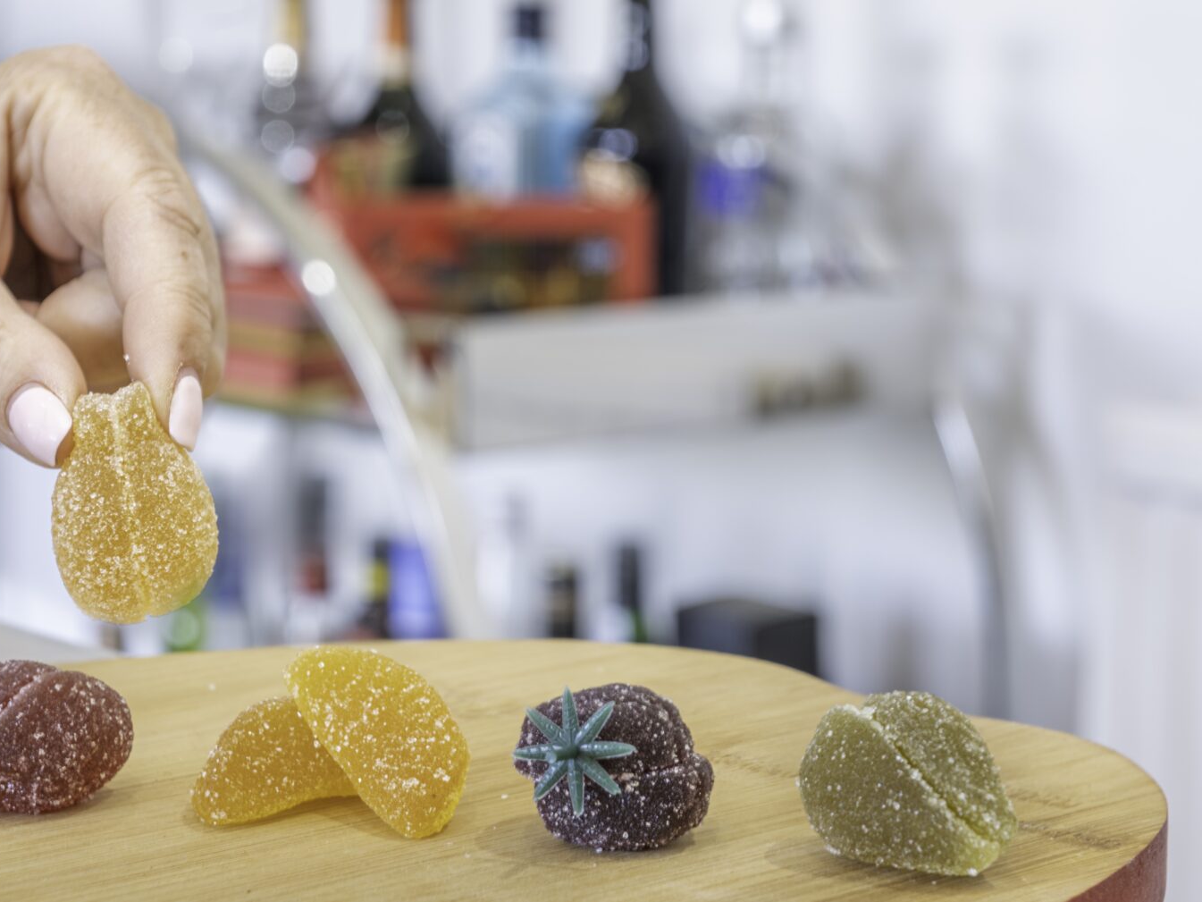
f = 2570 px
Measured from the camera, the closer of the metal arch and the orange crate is the metal arch.
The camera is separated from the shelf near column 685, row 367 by 7.8 ft.
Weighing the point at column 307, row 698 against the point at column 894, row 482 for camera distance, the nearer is the point at column 307, row 698.
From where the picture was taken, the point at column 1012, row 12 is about 8.5 ft away.
